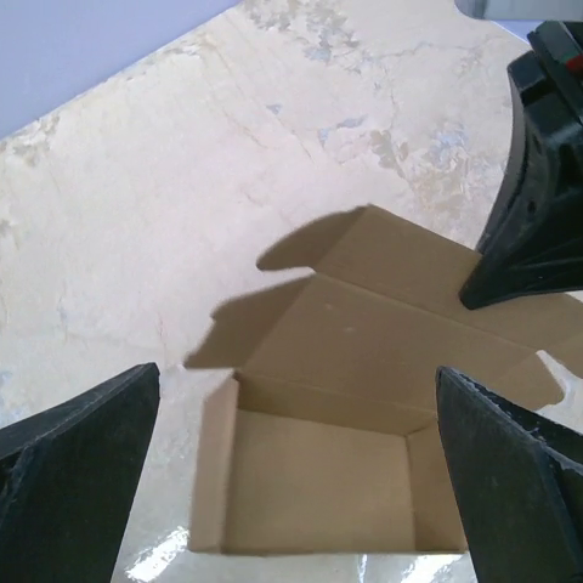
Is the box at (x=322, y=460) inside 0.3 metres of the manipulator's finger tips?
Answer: Yes.
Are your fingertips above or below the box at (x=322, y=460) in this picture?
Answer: Above.
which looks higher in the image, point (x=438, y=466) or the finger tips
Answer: The finger tips.
